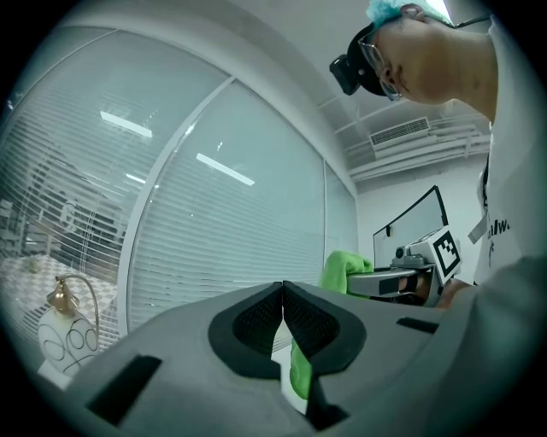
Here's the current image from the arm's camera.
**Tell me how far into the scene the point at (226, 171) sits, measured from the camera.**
21 inches

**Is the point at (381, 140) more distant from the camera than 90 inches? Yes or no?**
no

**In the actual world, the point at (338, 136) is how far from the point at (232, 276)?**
92 inches

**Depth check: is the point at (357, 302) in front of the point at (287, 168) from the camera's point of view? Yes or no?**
yes

